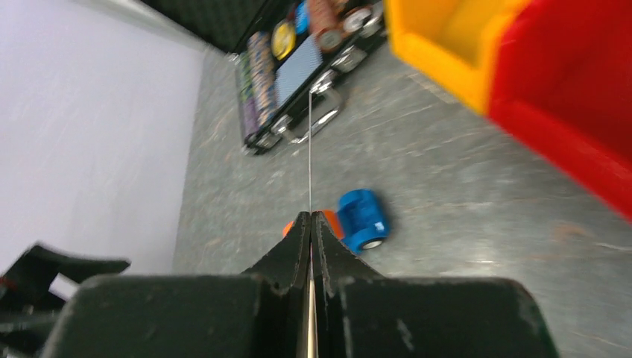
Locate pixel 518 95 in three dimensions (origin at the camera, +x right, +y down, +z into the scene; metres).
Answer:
(0.135, -0.056, 0.211)

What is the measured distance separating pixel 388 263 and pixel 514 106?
0.181 m

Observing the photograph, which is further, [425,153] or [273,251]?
[425,153]

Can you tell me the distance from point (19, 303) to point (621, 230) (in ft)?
1.941

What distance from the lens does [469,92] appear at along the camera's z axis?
235 mm

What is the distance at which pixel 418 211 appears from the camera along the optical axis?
30.0 centimetres

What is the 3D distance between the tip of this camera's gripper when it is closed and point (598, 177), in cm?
15.7

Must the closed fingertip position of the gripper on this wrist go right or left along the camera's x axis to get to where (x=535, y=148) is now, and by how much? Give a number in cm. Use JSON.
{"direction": "right", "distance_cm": 14.1}

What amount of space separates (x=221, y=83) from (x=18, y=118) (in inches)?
17.94

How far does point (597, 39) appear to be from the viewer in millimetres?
208

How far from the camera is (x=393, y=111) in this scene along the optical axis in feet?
1.119

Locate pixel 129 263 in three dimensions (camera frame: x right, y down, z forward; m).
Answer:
(-0.265, 0.119, 0.457)

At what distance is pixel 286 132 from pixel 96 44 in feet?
2.215

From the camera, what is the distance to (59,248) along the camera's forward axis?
0.761 metres

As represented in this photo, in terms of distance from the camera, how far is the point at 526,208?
0.231m

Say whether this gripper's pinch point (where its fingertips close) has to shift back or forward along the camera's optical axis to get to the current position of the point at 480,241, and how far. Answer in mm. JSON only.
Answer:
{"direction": "forward", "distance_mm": 103}

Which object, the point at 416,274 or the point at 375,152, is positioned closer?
the point at 416,274

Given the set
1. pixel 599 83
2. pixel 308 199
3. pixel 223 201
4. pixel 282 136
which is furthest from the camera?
pixel 223 201

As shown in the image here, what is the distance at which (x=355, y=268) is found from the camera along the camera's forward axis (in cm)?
8.1

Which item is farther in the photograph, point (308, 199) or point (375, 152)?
point (308, 199)

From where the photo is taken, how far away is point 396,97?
0.339m

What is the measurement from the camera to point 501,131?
252 millimetres

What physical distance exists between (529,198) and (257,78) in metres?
0.404

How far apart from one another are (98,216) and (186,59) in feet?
1.628

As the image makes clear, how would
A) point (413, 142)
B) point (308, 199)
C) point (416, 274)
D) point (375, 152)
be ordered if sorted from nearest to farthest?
point (416, 274) → point (413, 142) → point (375, 152) → point (308, 199)

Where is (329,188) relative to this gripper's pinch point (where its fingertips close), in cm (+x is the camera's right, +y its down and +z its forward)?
(1.9, -0.7, 25.4)

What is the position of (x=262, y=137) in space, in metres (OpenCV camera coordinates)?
(-0.077, -0.063, 0.479)
